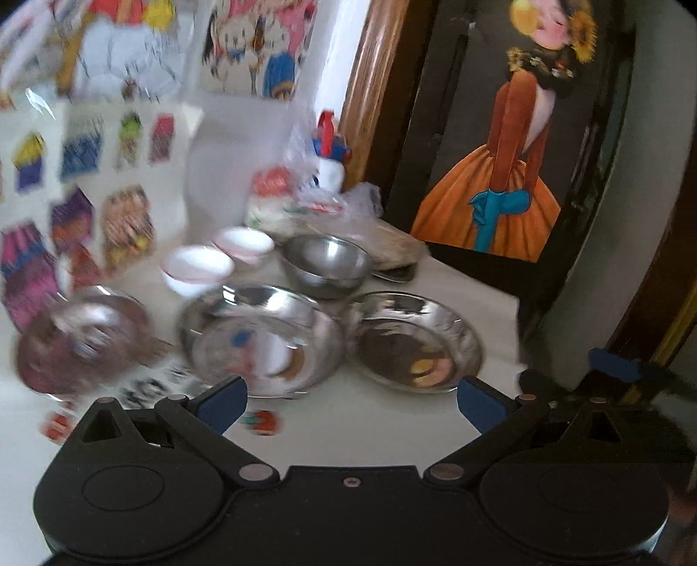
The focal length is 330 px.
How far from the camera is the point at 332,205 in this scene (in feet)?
1.729

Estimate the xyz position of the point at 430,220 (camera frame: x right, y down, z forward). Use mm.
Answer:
(241, -245, 954)

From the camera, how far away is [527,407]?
0.276 ft

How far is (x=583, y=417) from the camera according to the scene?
72 mm

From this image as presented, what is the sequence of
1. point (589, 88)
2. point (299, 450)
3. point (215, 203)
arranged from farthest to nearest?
point (589, 88) → point (215, 203) → point (299, 450)

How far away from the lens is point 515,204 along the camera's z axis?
0.983 meters

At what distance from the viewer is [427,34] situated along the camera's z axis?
0.619 m

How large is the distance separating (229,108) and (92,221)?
0.852 feet

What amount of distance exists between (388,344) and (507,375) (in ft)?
0.514

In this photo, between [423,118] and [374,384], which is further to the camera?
[423,118]

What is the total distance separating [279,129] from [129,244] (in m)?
0.351

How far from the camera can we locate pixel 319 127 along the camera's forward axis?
1.850ft

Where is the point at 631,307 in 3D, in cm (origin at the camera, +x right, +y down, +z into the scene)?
(86.2, 2.1, 72.4)

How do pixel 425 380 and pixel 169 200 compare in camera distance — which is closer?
pixel 425 380

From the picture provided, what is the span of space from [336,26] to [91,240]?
61.9 cm

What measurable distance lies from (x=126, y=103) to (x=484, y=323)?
559 mm

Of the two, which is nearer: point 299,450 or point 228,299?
point 299,450

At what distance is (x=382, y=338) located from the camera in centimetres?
36.6

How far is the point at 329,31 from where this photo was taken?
0.504 m

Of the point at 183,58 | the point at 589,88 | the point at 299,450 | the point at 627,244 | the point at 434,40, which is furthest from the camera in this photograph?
the point at 627,244

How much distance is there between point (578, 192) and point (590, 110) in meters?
0.347

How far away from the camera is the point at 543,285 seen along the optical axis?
1.273m

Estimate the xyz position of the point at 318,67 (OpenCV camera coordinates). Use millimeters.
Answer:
(-67, -483, 546)
